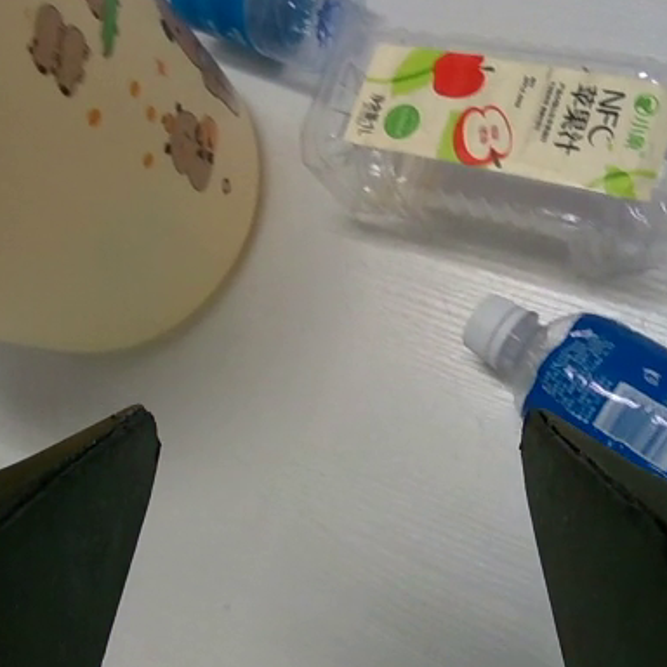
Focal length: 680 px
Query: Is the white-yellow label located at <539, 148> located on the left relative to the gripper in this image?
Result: No.
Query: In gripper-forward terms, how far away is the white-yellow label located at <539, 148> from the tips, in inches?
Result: 6.4 inches.
